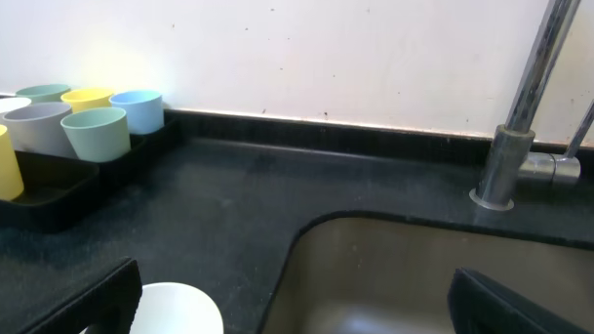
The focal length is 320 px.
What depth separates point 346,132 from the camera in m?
0.483

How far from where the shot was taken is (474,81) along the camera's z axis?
428 millimetres

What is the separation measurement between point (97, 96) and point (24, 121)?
0.137 meters

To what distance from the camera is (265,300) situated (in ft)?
0.872

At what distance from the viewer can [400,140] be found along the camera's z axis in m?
0.468

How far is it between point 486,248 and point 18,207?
0.498 metres

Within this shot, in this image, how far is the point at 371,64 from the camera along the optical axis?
45.0 centimetres

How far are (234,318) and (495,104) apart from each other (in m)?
0.422

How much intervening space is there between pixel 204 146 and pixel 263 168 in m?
0.129

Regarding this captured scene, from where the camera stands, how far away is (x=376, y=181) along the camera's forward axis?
1.415ft

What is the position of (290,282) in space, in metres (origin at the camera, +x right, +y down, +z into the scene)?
(-0.007, 0.111, 0.304)

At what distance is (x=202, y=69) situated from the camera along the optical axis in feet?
1.682

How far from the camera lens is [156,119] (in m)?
0.505

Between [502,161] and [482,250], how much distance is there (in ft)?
0.329

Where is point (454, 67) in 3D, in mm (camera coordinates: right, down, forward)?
(210, -133, 426)

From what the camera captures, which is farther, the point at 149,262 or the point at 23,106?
the point at 23,106

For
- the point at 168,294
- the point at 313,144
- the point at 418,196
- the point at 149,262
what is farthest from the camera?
the point at 313,144

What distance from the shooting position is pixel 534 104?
327 millimetres

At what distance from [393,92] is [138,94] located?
1.335ft

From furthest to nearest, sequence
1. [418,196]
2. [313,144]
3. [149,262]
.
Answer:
1. [313,144]
2. [418,196]
3. [149,262]

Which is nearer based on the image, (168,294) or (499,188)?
(168,294)

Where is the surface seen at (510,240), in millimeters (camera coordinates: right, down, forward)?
(226, 78, 335)

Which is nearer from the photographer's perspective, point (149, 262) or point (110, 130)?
point (149, 262)
